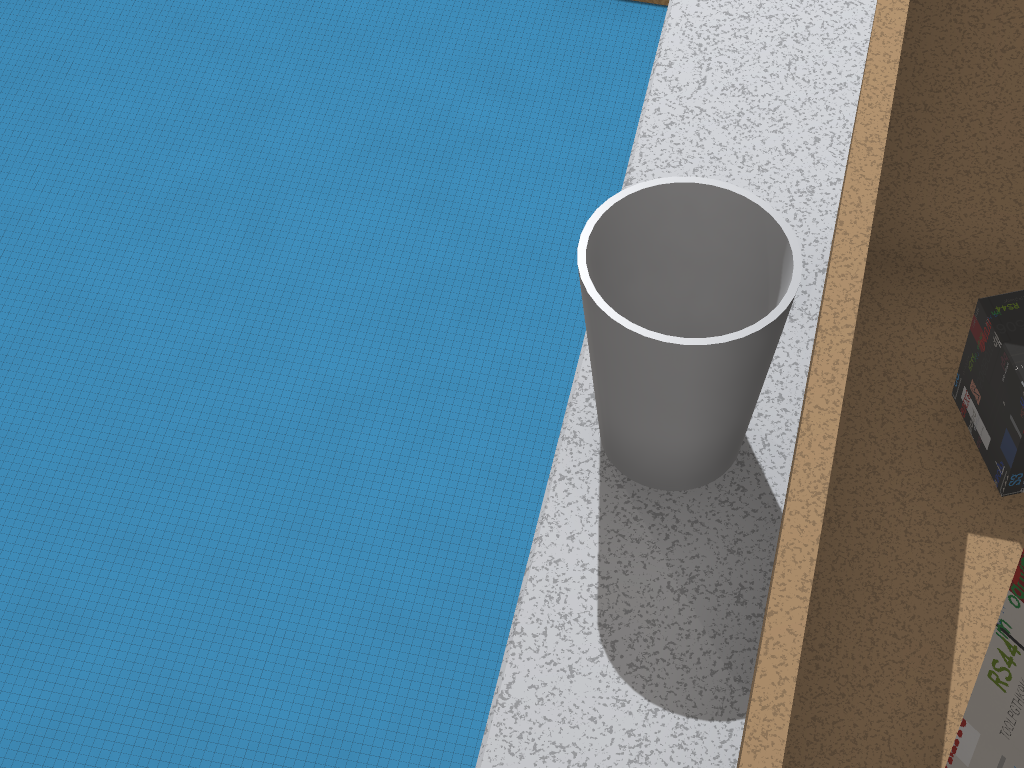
Which is further off, point (331, 506) or the cup at (683, 288)?

Point (331, 506)

Depth of point (571, 98) from the viewer, in feet?

Roughly 7.3 feet

checking depth order, point (293, 168) or point (933, 527) nearer the camera?

Point (933, 527)

what is distance between point (857, 690) and the cup at (683, 288)
(Unit: feet)

Roughly 0.5 feet

Of point (491, 96) and point (857, 690), which is a longer way from the camera?

Point (491, 96)

Can you tell how far point (491, 163) is from the camera, in feet?

Roughly 7.1 feet

What is the distance between point (933, 527) and point (571, 98), measured point to point, in feet?

Roughly 4.9 feet

